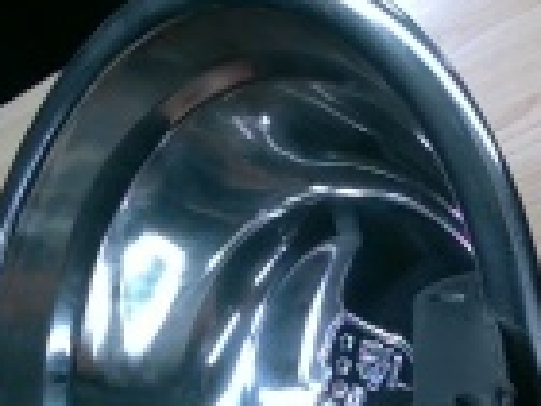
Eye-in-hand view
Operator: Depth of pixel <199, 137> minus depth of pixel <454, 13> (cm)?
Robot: Approximately -17.8 cm.
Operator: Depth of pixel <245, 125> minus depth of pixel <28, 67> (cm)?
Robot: Approximately -131.9 cm.
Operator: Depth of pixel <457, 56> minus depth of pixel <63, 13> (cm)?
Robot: Approximately -111.9 cm.
